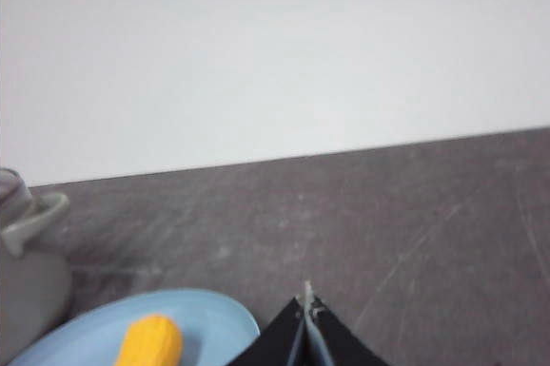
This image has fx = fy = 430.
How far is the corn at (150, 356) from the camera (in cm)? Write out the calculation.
Actual size: about 4.1 cm
Endpoints: (121, 347), (176, 364)
Size in pixels = sqrt((176 - 121)^2 + (364 - 347)^2) = 58 px
Depth = focal length * actual size / size in pixels = 430 * 4.1 / 58 = 30.4 cm
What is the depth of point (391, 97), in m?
0.717
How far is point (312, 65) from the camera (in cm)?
70.3
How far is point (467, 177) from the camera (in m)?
0.584
